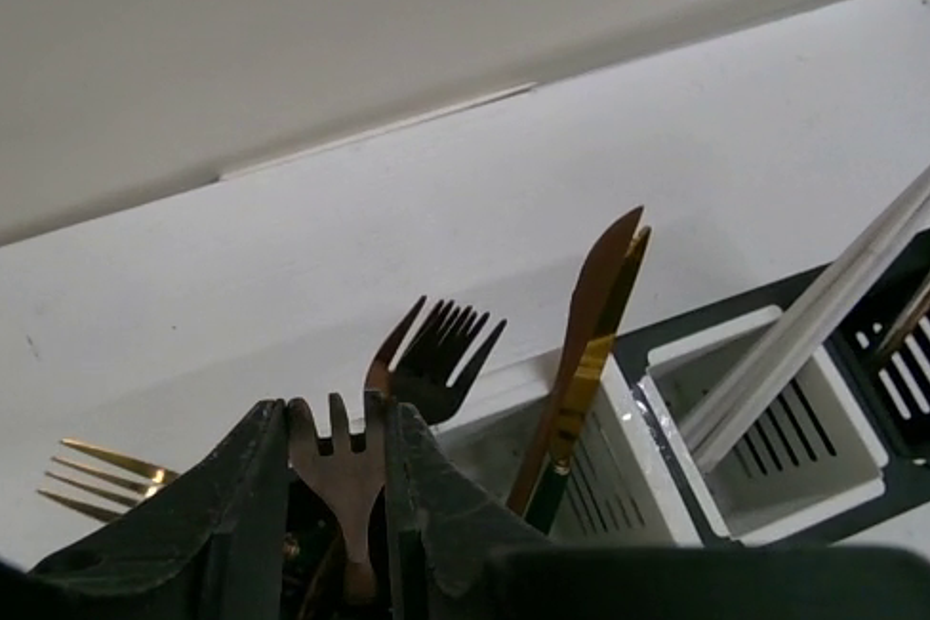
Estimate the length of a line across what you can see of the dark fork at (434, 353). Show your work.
Physical span ≈ 3.3 cm
Edge pixels: (393, 330), (474, 376)
Apparent span = √((474 - 393)² + (376 - 330)²) = 93 px
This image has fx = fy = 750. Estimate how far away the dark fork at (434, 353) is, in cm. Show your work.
Distance from the camera = focal length × physical span / apparent span = 750 × 3.3 / 93 = 26.6 cm
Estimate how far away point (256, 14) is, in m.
0.354
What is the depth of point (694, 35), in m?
0.542
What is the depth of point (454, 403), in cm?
26.8
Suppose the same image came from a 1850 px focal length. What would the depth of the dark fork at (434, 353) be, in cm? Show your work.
Distance from the camera = focal length × physical span / apparent span = 1850 × 3.3 / 93 = 65.6 cm
